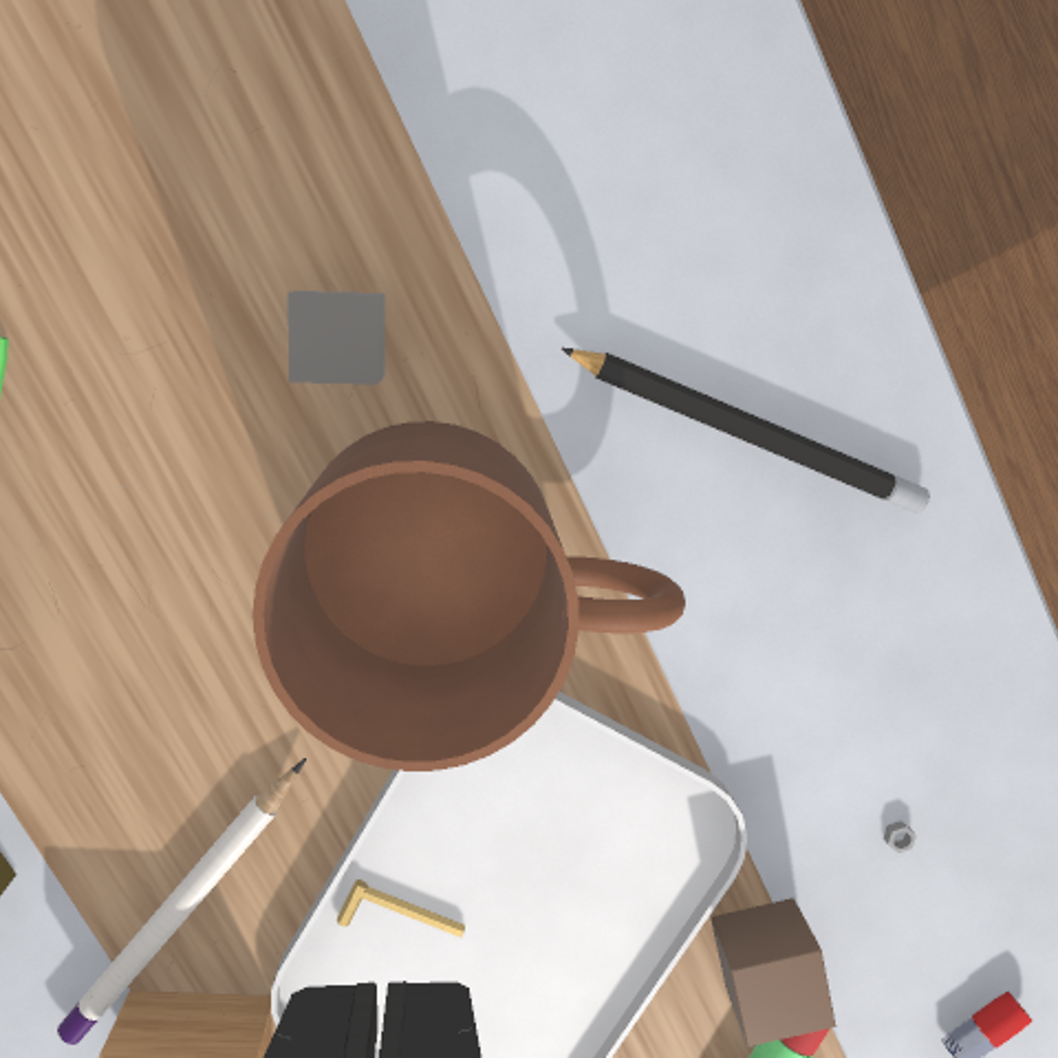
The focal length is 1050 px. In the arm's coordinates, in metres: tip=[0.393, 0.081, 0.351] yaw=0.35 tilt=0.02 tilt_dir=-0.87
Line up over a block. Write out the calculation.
Block: pixel (336, 338)
Where the gripper would land: (439, 487)
Gap right in the image ≈ -0.029 m
Gap up in the image ≈ 0.051 m
Image right, in the arm's axes = (cos(yaw), sin(yaw)) = (cos(0.35), sin(0.35)) = (0.939, 0.343)
Image up, in the arm's axes = (-sin(yaw), cos(yaw)) = (-0.343, 0.939)
Move = gap right * image right + gap up * image up = -0.029 * (0.939, 0.343) + 0.051 * (-0.343, 0.939) = (-0.045, 0.038) m
Goal = tip + move = (0.393, 0.081) + (-0.045, 0.038) = (0.348, 0.119) m
Distance to move = sqrt((-0.045)^2 + 0.038^2) = 0.059 m
Lined up to begin with (within 0.02 m)? 0.059 >= 0.02, so no
